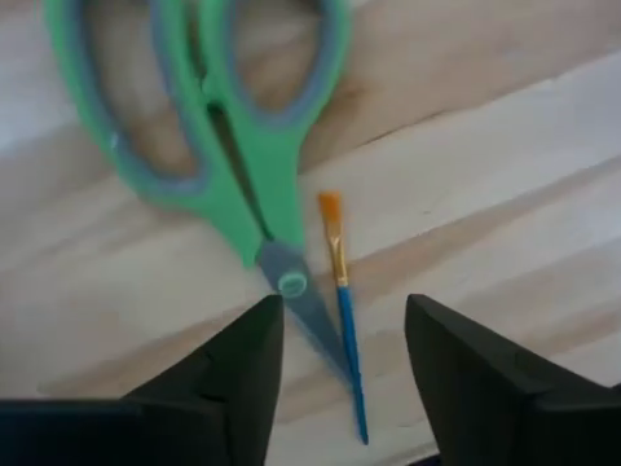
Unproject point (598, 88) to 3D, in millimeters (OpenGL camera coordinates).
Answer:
(100, 50, -145)

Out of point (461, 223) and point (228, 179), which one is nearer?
point (228, 179)

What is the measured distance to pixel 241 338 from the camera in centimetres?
7.8

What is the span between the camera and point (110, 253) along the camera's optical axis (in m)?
0.14

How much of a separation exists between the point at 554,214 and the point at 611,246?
0.05 m

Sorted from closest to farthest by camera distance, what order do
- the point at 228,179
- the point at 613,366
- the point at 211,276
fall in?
the point at 228,179, the point at 211,276, the point at 613,366

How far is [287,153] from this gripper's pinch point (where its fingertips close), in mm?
51

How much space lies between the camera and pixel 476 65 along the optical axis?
131mm

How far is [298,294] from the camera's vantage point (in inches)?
6.51

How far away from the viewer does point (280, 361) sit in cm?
9.6

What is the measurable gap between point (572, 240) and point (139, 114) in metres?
0.18

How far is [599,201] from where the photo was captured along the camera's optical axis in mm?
176

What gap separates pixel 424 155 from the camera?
5.72 inches

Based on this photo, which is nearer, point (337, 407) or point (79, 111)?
point (79, 111)

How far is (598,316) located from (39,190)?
265 mm

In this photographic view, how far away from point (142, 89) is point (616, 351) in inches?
11.48

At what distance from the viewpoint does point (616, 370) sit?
26.6 cm

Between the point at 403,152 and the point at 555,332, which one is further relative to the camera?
the point at 555,332

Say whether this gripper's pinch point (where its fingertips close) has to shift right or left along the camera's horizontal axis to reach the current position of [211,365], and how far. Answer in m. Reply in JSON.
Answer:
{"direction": "left", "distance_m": 0.026}

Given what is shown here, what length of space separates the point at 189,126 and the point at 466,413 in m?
0.10

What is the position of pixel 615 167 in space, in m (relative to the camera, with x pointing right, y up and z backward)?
(0.122, 0.026, -0.167)

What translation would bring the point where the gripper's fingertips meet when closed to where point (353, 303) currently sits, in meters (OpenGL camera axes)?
(0.009, -0.010, -0.070)

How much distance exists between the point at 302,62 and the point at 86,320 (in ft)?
0.39

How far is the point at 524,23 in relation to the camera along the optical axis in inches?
4.97

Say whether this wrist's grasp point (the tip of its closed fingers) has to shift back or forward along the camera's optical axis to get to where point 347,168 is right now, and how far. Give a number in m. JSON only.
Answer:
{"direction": "forward", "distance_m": 0.032}

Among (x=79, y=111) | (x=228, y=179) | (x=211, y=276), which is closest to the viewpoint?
(x=79, y=111)

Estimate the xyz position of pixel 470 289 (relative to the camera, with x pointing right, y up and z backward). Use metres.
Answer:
(0.073, -0.026, -0.190)
